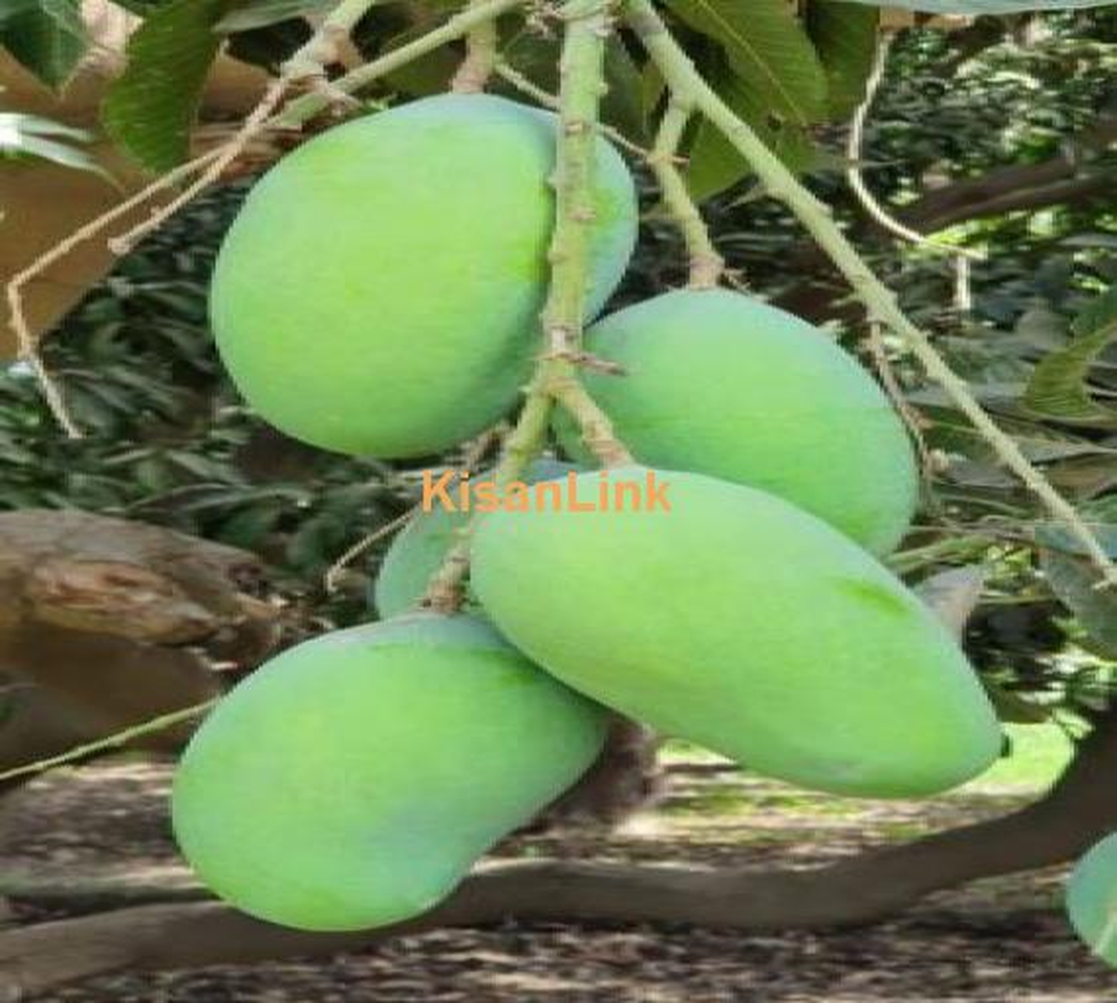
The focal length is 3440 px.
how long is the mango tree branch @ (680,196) 4.6 centimeters
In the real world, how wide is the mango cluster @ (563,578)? 18.2 centimeters
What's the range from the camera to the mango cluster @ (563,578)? 75.6 centimeters
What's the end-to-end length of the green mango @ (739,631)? 12.3 centimeters
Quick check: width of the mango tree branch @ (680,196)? 0.7 centimeters
